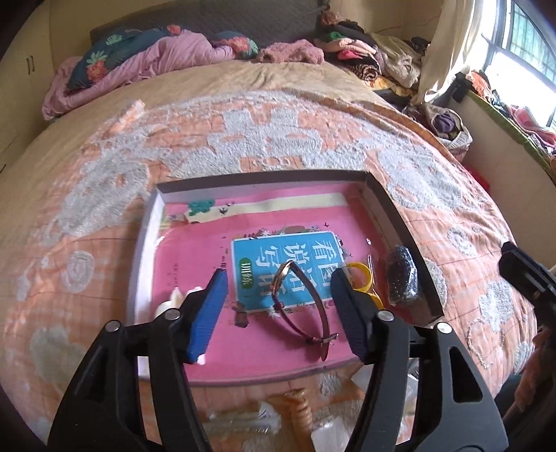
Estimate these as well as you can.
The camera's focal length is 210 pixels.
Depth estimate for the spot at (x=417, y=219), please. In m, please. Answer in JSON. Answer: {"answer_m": 0.283}
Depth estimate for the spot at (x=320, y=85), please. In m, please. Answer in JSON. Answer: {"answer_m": 0.711}
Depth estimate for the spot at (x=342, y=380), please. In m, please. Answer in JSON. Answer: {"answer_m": 0.153}
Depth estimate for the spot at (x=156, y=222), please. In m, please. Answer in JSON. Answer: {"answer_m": 0.236}
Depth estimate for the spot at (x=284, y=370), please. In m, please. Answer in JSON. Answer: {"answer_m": 0.159}
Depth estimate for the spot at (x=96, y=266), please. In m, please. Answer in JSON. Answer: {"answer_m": 0.196}
